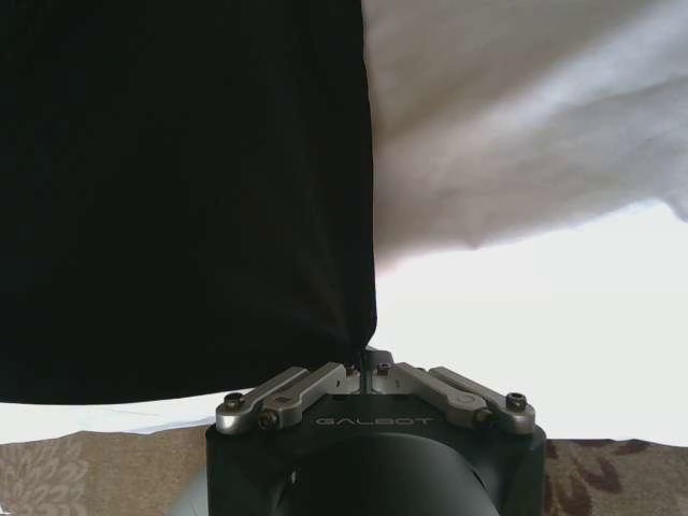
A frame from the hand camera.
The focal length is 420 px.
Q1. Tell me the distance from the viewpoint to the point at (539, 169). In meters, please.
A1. That's 0.198 meters.

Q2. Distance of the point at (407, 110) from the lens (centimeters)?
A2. The point at (407, 110) sits about 21.7 centimeters away.

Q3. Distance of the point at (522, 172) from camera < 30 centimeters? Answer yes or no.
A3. yes

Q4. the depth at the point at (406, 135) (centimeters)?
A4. Looks like 22.1 centimeters.

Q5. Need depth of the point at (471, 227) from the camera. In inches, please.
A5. It's roughly 8.5 inches from the lens.

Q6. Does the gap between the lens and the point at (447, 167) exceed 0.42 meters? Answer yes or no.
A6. no

